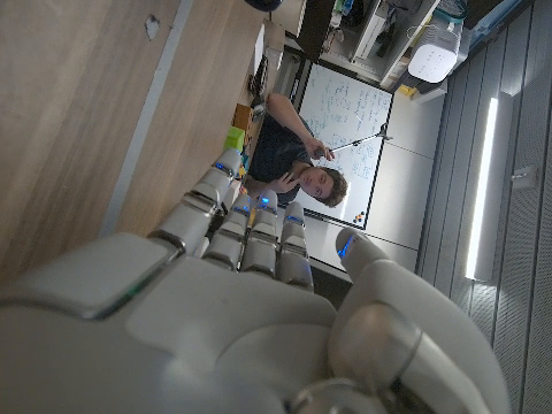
Point 441,269 is further than point 74,215 by how much?
a) 121 cm b) 170 cm c) 238 cm d) 86 cm
-> b) 170 cm
Tell me the distance between the camera and point 83,198.
a) 207 cm b) 94 cm c) 19 cm d) 43 cm
-> c) 19 cm
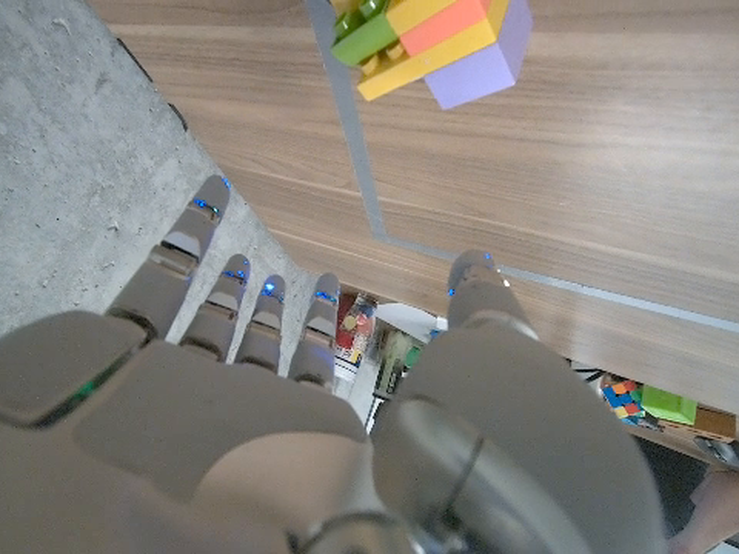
Point 719,499 is further than point 137,45 by how much?
a) 36 cm b) 165 cm c) 77 cm
-> c) 77 cm
Tell me the distance between the camera and point 422,56.
a) 22 cm b) 14 cm c) 6 cm d) 9 cm
-> b) 14 cm
